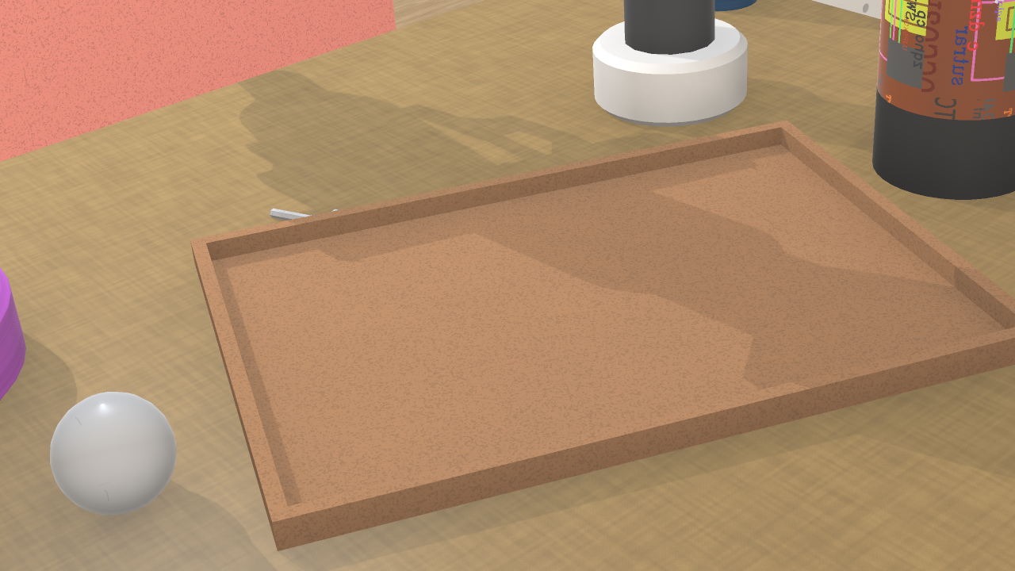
**What is the distance between the tray near (576, 323) and the ball near (112, 453), measured point to point? Use cm.**
20 centimeters

**The tray near (576, 323) further away than the ball near (112, 453)?**
yep

**How far away does the point at (544, 307) sit from the point where this was shot? Use cm.**
62 centimeters

**Distance from camera to the point at (549, 316) minus distance to the point at (687, 440): what is it? Use cm.**
8 centimeters

**Distance from camera to the point at (202, 212): does it exceed 100 centimeters?**
nope

